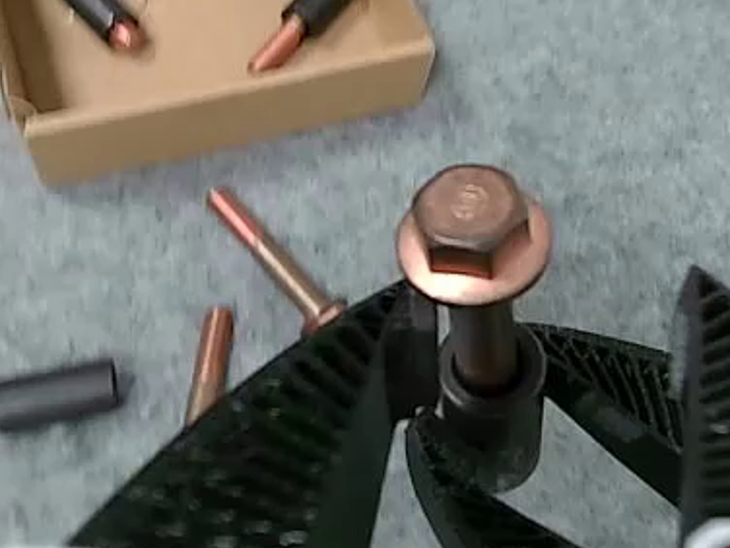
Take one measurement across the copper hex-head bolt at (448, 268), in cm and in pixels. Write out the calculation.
Actual size ≈ 1.8 cm
Edge pixels: (399, 254), (524, 290)
Size in the image = √((524 − 399)² + (290 − 254)²) = 130 px
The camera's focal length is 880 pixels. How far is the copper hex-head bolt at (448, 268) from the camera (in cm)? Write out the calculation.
Distance from the camera = focal length × actual size / size in the image = 880 × 1.8 / 130 = 12.2 cm
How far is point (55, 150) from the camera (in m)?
0.302
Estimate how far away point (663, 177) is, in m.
0.394
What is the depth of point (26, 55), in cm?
34.5
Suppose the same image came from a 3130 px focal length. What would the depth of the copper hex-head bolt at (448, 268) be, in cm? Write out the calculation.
Distance from the camera = focal length × actual size / size in the image = 3130 × 1.8 / 130 = 43.3 cm
